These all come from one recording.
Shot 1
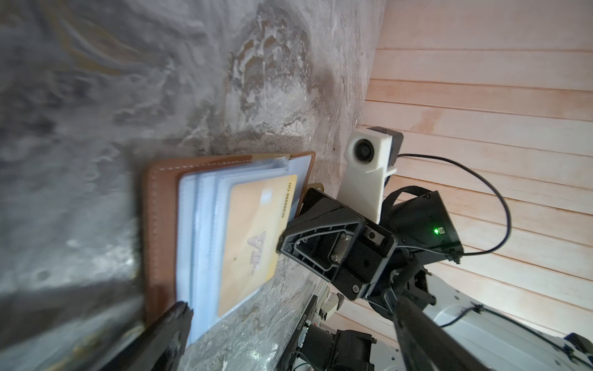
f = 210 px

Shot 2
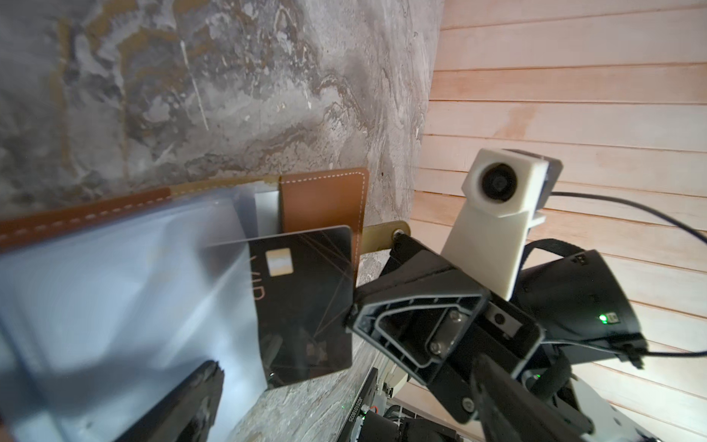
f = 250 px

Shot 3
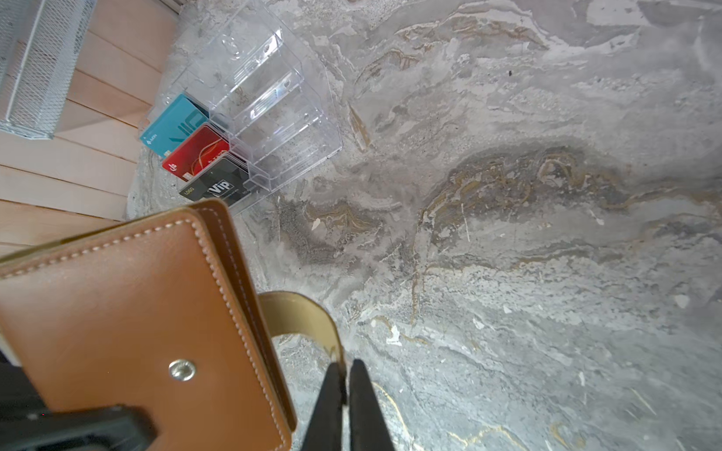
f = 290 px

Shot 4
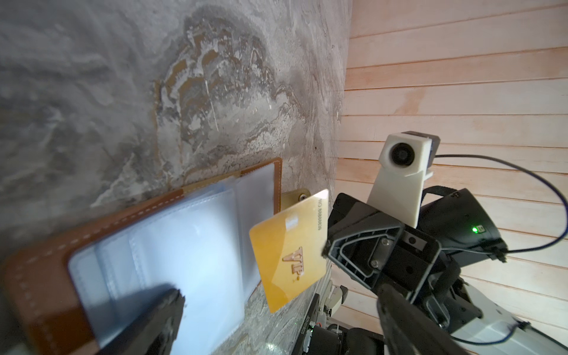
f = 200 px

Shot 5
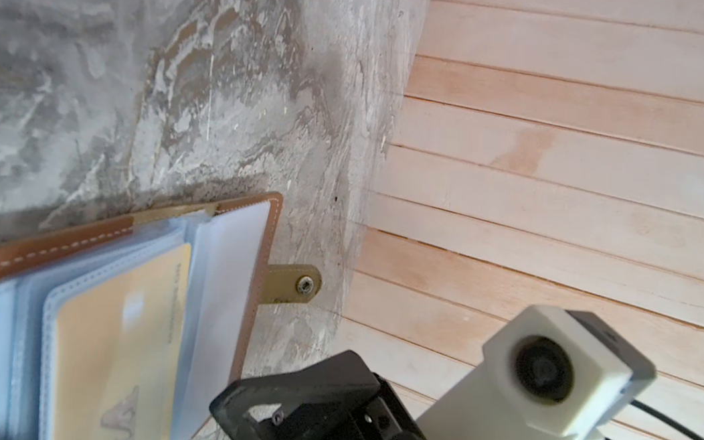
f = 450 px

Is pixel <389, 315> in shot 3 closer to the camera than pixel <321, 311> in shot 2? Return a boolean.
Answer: False
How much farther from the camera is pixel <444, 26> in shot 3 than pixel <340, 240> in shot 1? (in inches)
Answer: 2.0 inches.
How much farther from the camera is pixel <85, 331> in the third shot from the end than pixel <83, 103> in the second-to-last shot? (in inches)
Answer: 1.1 inches.
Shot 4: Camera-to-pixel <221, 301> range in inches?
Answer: 5.1 inches.
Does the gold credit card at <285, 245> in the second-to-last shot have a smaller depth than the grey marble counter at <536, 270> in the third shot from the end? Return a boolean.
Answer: True
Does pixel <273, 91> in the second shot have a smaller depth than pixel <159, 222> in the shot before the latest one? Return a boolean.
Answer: False
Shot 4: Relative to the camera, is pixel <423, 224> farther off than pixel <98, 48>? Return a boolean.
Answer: True
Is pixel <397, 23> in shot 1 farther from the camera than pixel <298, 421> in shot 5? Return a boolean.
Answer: True
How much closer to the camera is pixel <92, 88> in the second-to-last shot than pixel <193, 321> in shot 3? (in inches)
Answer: 1.3 inches.
